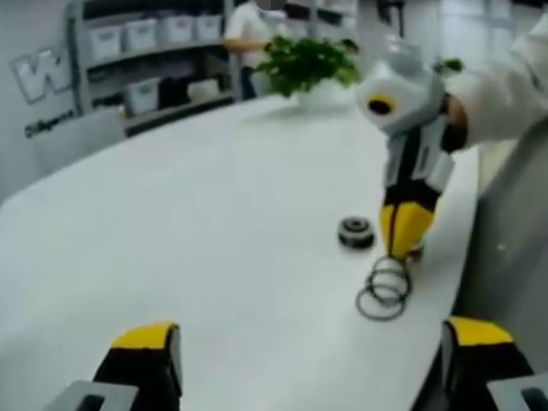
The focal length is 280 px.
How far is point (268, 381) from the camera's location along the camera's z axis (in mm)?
176

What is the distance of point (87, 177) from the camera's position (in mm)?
663

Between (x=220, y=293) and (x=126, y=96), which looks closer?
(x=220, y=293)

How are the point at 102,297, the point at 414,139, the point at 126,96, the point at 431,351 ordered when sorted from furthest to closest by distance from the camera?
1. the point at 126,96
2. the point at 102,297
3. the point at 414,139
4. the point at 431,351

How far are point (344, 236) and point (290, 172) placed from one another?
235mm

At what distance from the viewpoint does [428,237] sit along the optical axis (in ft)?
0.96

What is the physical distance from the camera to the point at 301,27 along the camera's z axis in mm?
3043

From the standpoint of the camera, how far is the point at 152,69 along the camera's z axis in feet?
7.70

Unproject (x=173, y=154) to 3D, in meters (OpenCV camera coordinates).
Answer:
(-0.276, -0.137, 0.712)

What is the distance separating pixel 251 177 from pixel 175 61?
8.721 ft

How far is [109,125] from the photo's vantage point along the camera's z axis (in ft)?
3.50

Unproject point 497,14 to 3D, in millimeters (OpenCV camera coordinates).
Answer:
(3718, -3284, 2656)

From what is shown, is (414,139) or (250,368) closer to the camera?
(250,368)

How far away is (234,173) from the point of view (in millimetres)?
528

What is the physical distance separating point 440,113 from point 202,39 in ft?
8.01

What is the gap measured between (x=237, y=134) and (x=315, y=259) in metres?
0.59

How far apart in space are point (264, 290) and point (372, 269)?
4.16 inches

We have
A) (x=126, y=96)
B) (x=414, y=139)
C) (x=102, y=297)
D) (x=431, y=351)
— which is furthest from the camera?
(x=126, y=96)

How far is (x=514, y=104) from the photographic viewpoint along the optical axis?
208 mm

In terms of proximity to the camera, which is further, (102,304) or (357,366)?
(102,304)

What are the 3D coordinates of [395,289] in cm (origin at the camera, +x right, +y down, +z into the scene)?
(11.2, 8.1, 23.5)

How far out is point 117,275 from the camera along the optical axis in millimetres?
298

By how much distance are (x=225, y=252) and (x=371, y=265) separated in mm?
165
